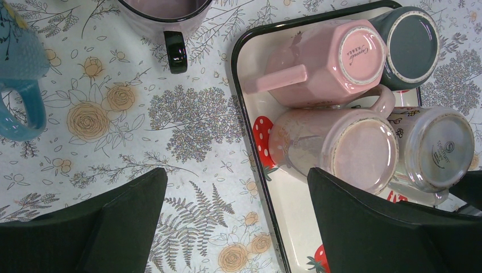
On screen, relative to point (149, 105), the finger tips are lower.
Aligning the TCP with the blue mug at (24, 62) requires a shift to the left.
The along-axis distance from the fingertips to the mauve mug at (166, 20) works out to 105 millimeters.
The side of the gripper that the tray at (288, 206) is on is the right.
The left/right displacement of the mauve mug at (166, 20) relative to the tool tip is 55 millimeters to the left.
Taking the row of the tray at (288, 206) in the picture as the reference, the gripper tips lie above it.
